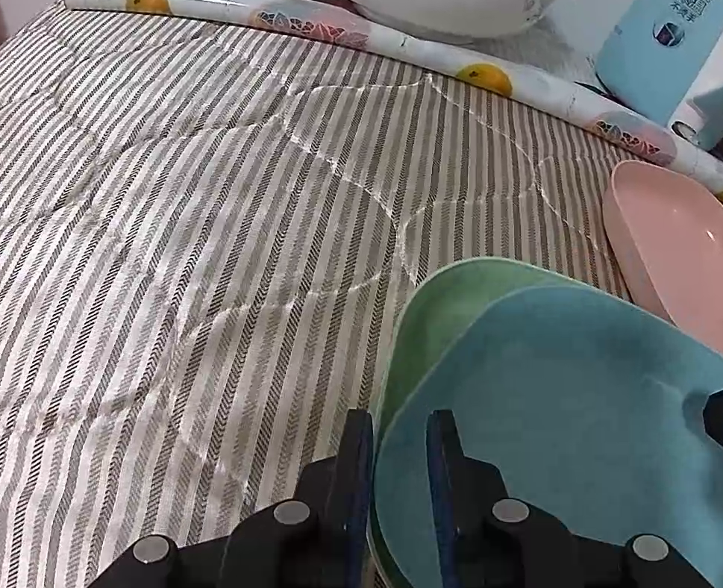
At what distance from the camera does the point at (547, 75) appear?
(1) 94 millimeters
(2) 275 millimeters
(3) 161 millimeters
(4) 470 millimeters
(2) 275 millimeters
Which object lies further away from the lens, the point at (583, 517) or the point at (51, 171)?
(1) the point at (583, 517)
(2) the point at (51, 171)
(2) the point at (51, 171)
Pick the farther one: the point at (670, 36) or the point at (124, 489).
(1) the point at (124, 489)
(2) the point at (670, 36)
(2) the point at (670, 36)
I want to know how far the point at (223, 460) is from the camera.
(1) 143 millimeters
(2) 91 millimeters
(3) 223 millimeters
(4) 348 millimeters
(1) 143 millimeters
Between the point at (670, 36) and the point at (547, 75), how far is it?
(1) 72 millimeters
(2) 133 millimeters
(2) 133 millimeters
